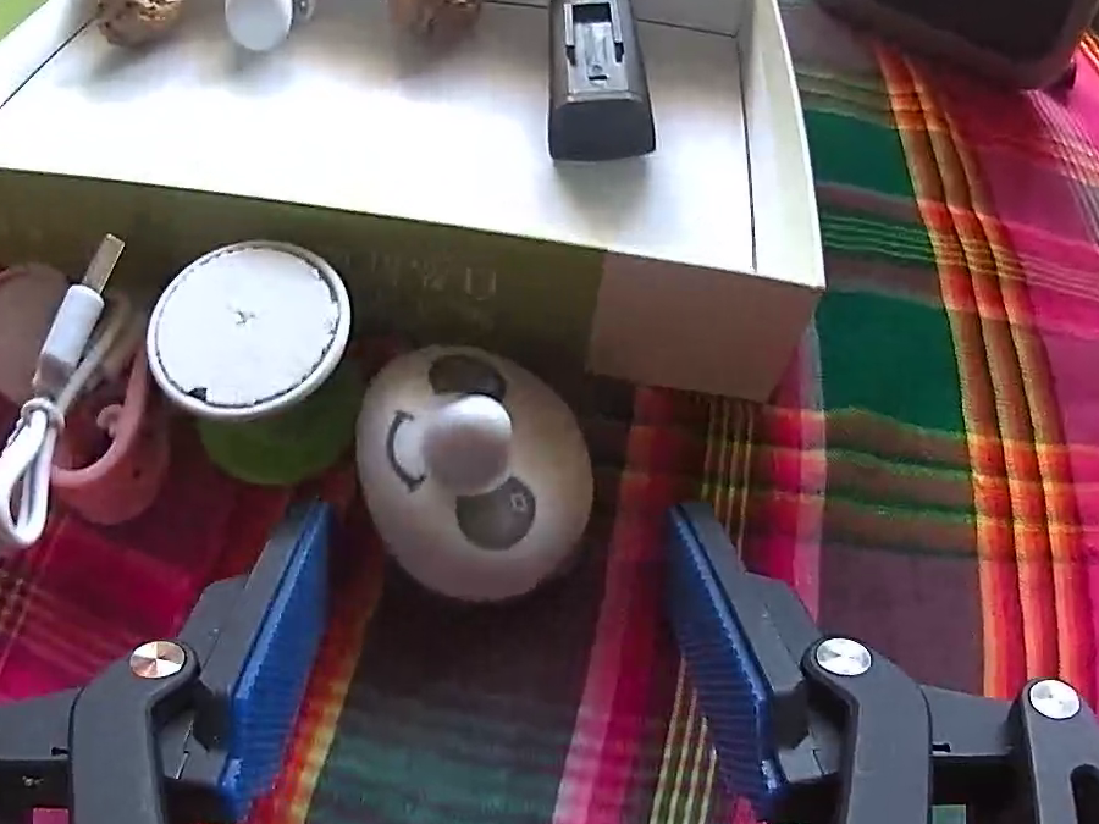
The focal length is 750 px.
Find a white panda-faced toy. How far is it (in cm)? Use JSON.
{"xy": [473, 460], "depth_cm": 11.1}
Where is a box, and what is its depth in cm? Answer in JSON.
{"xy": [677, 267], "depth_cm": 11.9}
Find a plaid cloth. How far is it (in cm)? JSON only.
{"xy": [1070, 388], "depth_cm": 14.4}
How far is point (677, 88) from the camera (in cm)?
20.6
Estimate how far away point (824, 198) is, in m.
0.18
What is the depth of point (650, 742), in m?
0.10
